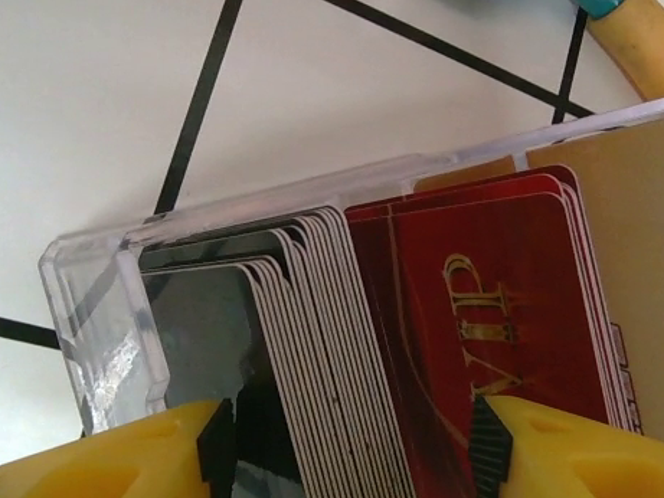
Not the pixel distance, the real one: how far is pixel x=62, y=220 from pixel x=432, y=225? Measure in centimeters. It's about 8.1 centimeters.
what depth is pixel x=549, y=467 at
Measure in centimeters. It's 6.8 centimeters away.
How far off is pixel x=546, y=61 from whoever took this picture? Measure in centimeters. About 16.6 centimeters from the camera.
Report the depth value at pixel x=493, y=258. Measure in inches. Around 3.7 inches.
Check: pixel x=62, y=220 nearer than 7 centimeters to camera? no
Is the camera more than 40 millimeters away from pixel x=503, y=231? yes
